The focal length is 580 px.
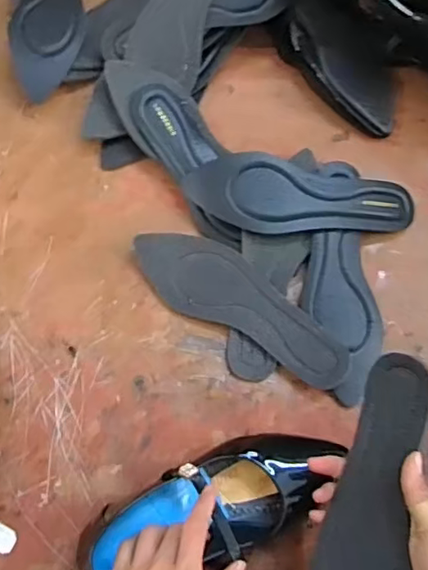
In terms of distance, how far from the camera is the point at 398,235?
23.90 inches

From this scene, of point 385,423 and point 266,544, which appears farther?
point 266,544

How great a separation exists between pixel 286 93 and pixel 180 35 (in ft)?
0.427

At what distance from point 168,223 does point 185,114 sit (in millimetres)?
115

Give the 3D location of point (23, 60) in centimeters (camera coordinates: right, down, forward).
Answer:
(-20.0, -23.4, 61.1)

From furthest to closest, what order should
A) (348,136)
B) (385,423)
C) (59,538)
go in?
(348,136)
(59,538)
(385,423)

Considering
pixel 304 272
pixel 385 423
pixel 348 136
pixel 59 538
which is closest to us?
pixel 385 423

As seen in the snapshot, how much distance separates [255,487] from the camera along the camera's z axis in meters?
0.512

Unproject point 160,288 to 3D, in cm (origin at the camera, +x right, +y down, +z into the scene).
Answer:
(-5.3, 0.3, 57.0)

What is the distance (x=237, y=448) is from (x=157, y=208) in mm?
256

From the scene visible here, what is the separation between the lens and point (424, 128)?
0.643 metres

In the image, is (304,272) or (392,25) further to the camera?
(392,25)

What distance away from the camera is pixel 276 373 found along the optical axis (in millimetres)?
555

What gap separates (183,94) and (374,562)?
47.5 cm

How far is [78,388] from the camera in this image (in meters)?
0.542

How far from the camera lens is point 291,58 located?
651 millimetres

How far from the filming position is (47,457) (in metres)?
0.521

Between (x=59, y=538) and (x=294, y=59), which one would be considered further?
(x=294, y=59)

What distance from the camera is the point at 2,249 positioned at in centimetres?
58.8

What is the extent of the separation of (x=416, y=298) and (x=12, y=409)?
0.408 metres

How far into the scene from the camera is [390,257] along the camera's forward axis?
1.959 feet

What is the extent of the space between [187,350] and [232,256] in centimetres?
10.3

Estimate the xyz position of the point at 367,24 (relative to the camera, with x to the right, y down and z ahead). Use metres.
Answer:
(0.166, -0.281, 0.650)
